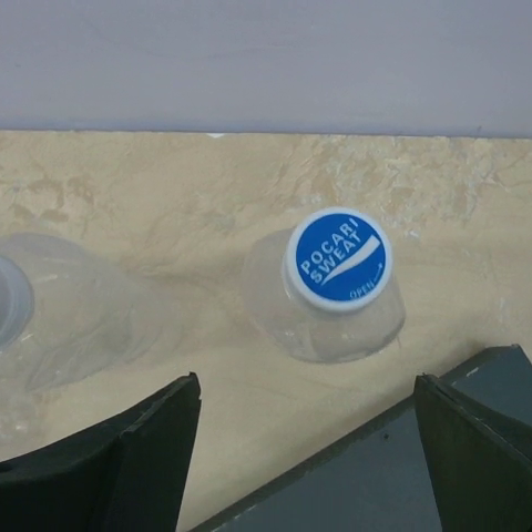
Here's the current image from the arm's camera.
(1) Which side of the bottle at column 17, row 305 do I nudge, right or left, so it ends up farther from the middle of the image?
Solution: Right
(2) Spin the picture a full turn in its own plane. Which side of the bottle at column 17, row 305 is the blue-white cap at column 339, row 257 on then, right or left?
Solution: Right
